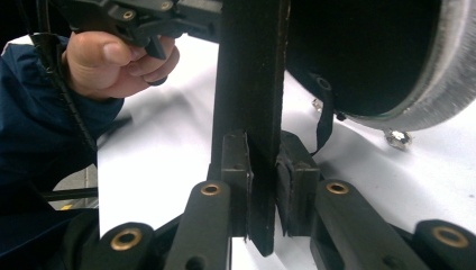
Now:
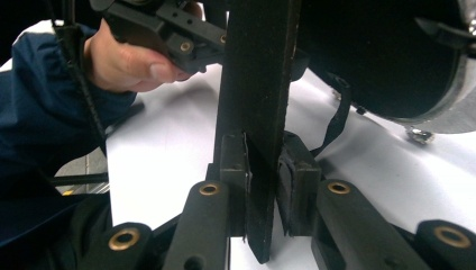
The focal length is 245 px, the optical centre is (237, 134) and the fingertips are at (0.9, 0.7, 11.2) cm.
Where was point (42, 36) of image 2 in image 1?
[23, 47]
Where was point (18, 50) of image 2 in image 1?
[5, 60]
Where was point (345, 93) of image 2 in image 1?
[326, 96]
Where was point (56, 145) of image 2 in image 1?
[46, 153]
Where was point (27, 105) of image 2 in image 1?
[12, 111]
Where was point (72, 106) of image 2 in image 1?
[55, 113]
